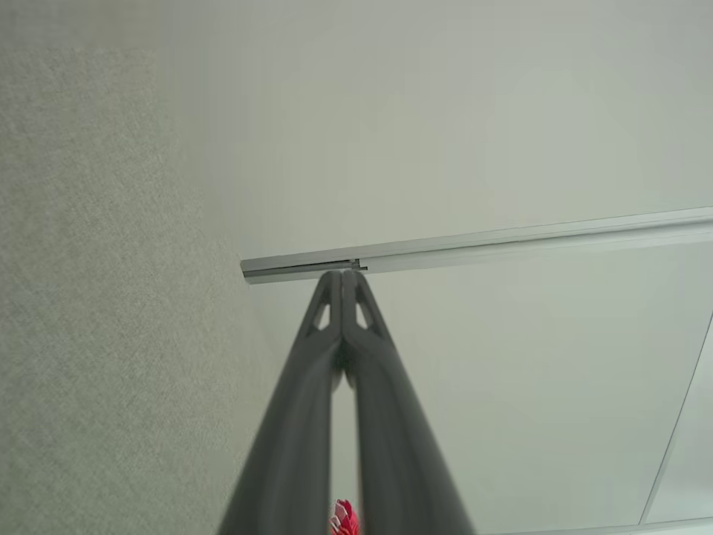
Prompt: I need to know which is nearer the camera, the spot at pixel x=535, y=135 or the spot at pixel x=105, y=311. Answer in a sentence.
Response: Comparing how far the spot at pixel x=535, y=135 and the spot at pixel x=105, y=311 are from the camera, the nearer is the spot at pixel x=105, y=311.

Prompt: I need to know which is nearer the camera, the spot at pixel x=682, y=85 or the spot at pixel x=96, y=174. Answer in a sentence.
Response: Comparing how far the spot at pixel x=682, y=85 and the spot at pixel x=96, y=174 are from the camera, the nearer is the spot at pixel x=96, y=174.

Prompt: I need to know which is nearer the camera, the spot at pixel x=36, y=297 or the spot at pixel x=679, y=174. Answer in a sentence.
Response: Comparing how far the spot at pixel x=36, y=297 and the spot at pixel x=679, y=174 are from the camera, the nearer is the spot at pixel x=36, y=297.

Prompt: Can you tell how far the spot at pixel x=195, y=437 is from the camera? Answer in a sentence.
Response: The z-distance from the camera to the spot at pixel x=195, y=437 is 11.2in.

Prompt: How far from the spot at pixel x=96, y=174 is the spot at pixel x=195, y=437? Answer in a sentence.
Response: The spot at pixel x=195, y=437 and the spot at pixel x=96, y=174 are 8.0in apart.

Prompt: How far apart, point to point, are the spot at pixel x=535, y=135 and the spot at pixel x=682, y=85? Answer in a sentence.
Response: The distance separating the spot at pixel x=535, y=135 and the spot at pixel x=682, y=85 is roughly 9.8in.

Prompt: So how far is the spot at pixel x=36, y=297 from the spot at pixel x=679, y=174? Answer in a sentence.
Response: The real-world distance between the spot at pixel x=36, y=297 and the spot at pixel x=679, y=174 is approximately 35.9in.

